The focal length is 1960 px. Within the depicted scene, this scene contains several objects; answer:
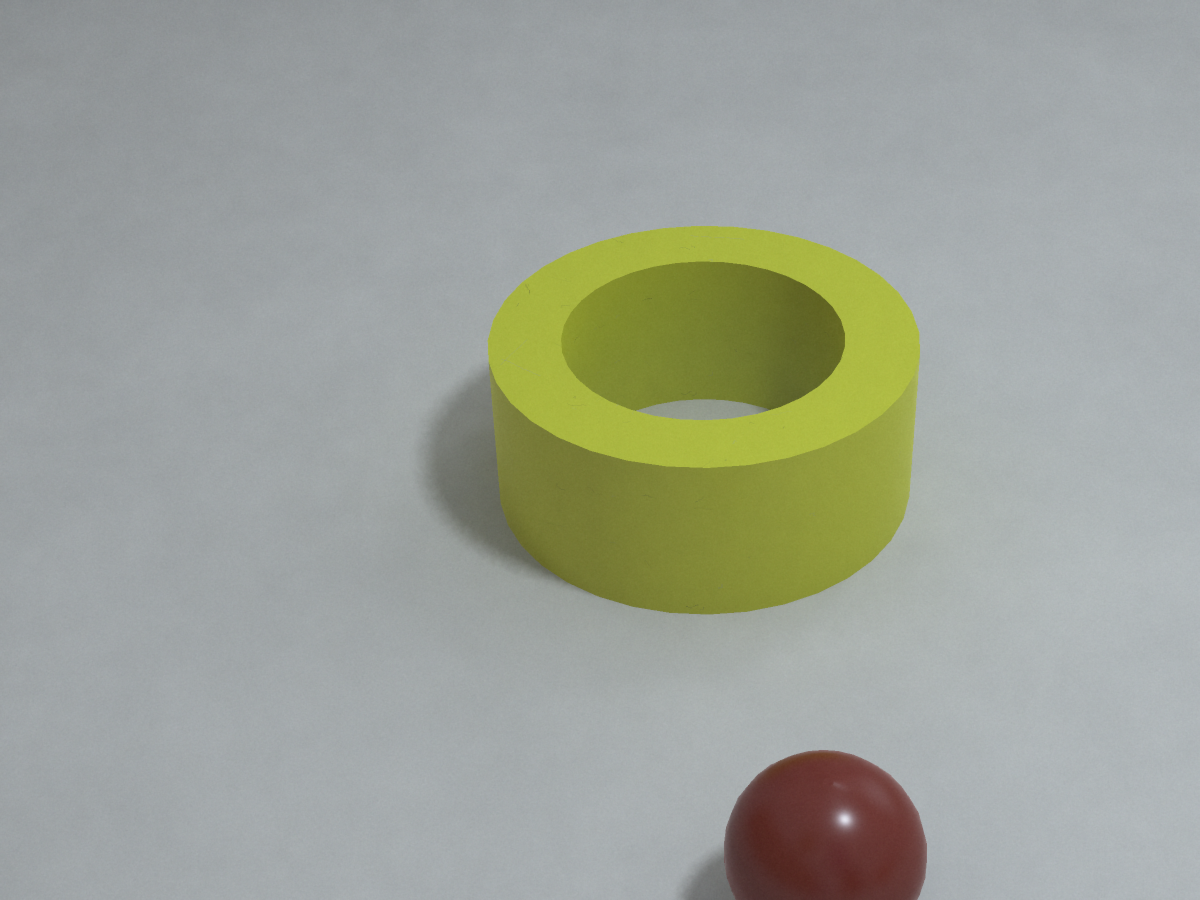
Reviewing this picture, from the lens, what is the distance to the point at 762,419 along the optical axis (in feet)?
1.625

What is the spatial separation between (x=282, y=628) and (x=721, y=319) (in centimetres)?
15.5

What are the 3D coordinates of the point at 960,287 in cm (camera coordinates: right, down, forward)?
(11.5, -5.2, 62.9)

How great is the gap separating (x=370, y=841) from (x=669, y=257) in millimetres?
194

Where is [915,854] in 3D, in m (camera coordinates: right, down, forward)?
(0.065, 0.083, 0.404)

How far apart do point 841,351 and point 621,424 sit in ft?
0.241

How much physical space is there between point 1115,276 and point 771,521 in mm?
199

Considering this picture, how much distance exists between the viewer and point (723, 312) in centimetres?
56.6

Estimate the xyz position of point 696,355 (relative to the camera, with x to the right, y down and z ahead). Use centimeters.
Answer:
(2.8, -2.8, 57.6)

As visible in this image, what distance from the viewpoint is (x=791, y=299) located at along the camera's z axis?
0.552 m

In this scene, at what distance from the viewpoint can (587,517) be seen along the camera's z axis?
19.76 inches

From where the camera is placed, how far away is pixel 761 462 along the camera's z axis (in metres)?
0.481

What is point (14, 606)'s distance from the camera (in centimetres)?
52.2

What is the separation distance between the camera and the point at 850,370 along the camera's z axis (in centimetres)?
51.1

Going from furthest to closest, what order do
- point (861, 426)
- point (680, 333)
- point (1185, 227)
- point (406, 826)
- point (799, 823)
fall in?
point (1185, 227) → point (680, 333) → point (861, 426) → point (406, 826) → point (799, 823)

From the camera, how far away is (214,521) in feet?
1.796

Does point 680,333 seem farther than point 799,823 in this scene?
Yes

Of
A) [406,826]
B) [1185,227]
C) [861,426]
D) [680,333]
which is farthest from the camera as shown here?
[1185,227]

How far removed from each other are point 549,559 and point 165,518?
0.112 m

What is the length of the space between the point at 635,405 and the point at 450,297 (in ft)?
0.289

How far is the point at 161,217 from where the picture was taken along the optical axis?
683 mm

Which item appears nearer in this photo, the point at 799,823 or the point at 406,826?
the point at 799,823

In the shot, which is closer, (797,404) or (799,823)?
(799,823)
